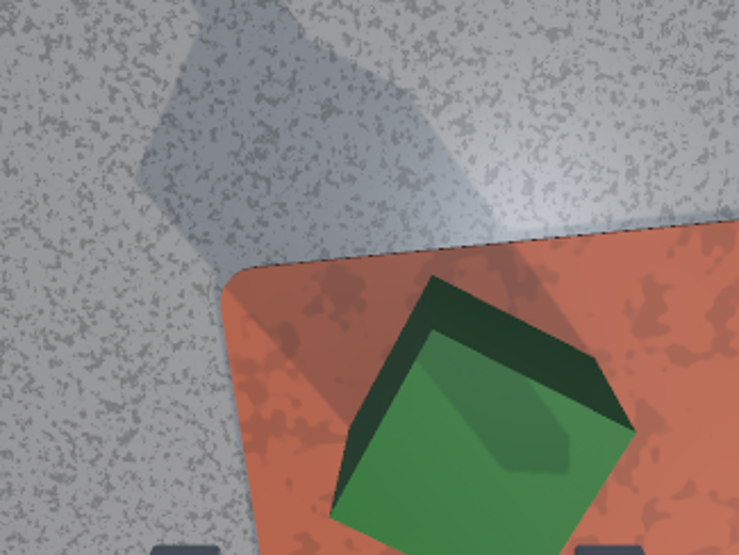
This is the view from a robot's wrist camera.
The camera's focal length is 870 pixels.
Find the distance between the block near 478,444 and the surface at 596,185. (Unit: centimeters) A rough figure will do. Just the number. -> 6
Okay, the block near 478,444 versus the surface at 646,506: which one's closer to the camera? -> block near 478,444
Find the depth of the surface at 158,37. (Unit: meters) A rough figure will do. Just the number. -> 0.18
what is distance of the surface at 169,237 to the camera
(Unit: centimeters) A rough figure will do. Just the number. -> 19
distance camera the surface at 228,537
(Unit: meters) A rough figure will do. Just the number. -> 0.20
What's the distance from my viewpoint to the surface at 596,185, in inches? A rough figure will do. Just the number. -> 7
